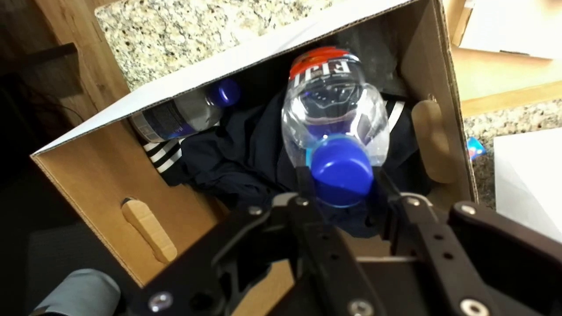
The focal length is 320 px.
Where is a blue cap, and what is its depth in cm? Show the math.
Position in the image: (340, 163)
Endpoints: (313, 177), (370, 165)
Size in the image = sqrt((370 - 313)**2 + (177 - 165)**2) = 58 px
True size ~ 2.7 cm
Distance from the camera = focal length * true size / size in the image = 320 * 2.7 / 58 = 14.9 cm
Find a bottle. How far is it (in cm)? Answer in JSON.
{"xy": [188, 113], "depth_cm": 37.0}
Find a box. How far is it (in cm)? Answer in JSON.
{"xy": [94, 163], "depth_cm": 37.9}
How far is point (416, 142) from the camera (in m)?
0.368
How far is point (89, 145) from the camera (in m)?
0.379
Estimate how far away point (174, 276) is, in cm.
8.7
